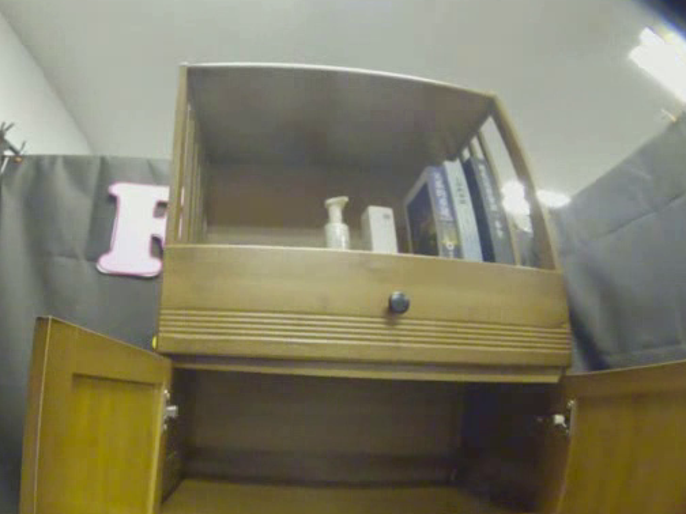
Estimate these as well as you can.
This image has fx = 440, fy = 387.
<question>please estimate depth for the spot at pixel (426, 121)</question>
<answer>The camera sees the spot at pixel (426, 121) at a depth of 0.85 m.</answer>
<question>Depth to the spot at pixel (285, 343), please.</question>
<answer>The range from the camera to the spot at pixel (285, 343) is 0.50 m.</answer>
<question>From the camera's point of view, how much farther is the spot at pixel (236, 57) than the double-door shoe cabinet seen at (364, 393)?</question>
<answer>Relative to the double-door shoe cabinet seen at (364, 393), the spot at pixel (236, 57) is further back by 1.05 m.</answer>
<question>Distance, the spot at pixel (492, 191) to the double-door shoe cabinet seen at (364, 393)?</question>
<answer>The vector from the spot at pixel (492, 191) to the double-door shoe cabinet seen at (364, 393) has a length of 0.52 m.</answer>
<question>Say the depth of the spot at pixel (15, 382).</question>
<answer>The distance between the lens and the spot at pixel (15, 382) is 0.74 m.</answer>
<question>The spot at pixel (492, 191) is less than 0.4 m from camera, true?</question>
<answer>No.</answer>
